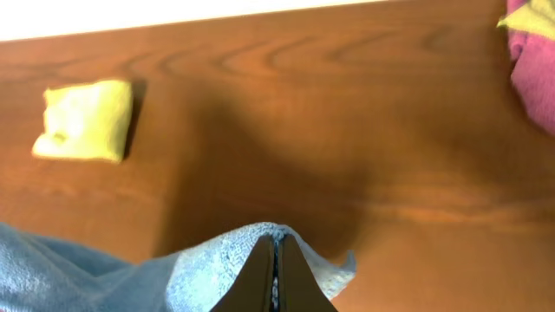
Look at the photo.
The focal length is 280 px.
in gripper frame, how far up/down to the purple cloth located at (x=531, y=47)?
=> 4.9 centimetres up.
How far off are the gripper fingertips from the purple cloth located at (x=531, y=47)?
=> 43.1 centimetres.
